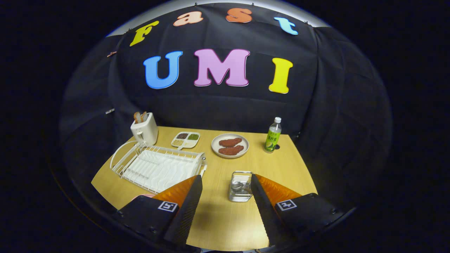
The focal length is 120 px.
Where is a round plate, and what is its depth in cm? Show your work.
Pixel: (215, 146)
Endpoints: (211, 146), (249, 146)
Size in pixels = 249 − 211 = 38 px
Physical size ≈ 20.2 cm
Distance = focal length × physical size ÷ size in pixels = 120 × 20.2 ÷ 38 = 63.8 cm
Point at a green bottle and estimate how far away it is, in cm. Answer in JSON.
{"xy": [273, 136], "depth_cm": 52.2}
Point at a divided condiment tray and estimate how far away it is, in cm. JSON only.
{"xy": [185, 140], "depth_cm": 63.7}
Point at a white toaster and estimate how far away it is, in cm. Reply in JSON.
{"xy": [145, 129], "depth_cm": 49.8}
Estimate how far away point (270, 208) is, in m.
0.067
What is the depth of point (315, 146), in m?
0.717
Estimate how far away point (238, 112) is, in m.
0.774
